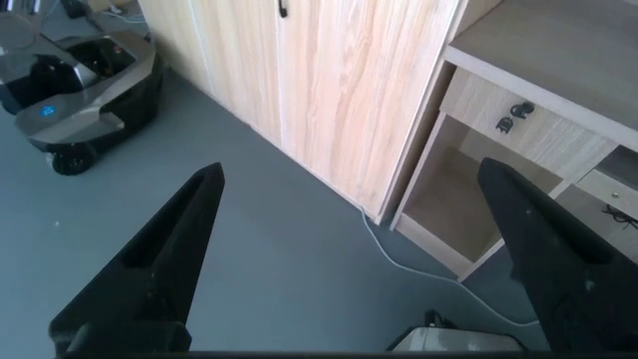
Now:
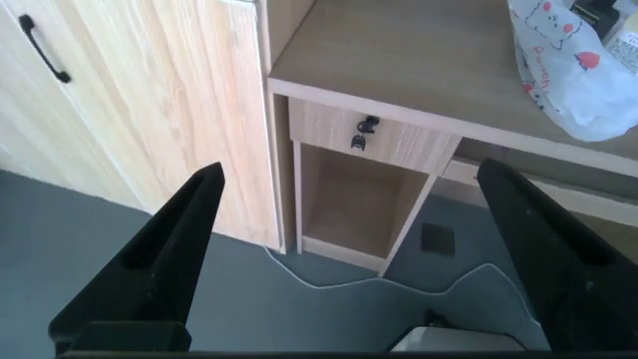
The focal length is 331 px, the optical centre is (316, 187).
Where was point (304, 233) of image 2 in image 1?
[404, 211]
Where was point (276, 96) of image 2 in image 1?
[446, 63]
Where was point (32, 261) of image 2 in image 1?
[188, 154]
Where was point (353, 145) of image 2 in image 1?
[498, 126]
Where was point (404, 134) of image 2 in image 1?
[554, 128]
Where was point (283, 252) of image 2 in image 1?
[377, 223]
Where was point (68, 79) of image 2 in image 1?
[285, 14]
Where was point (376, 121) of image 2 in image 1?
[531, 108]
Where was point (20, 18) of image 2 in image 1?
out of view
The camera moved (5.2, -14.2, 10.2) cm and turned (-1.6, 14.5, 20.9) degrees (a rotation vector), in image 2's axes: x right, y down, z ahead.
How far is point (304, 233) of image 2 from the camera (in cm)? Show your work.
Same point in image 1: (404, 211)
Lens distortion: small
Without the rotation = (404, 211) rotated by (1.6, -14.5, -20.9) degrees = (321, 184)
Disparity in y = 184 - 233 = -49 px
Pixels from centre = 184 - 187 = -3 px
Depth = (focal length * move down - pixels from centre * move ahead) / disparity = (331 * (-14.2) - (-3) * 10.2) / (-49) = (-4700.2 - (-30.6)) / (-49) = -4669.6 / (-49) = 95.3 cm
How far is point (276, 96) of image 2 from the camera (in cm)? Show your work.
Same point in image 1: (446, 63)
Lens distortion: small
Without the rotation = (446, 63) rotated by (1.6, -14.5, -20.9) degrees = (308, 36)
Disparity in y = 36 - 96 = -60 px
Pixels from centre = 36 - 187 = -151 px
Depth = (focal length * move down - pixels from centre * move ahead) / disparity = (331 * (-14.2) - (-151) * 10.2) / (-60) = (-4700.2 - (-1540.2)) / (-60) = -3160 / (-60) = 52.7 cm
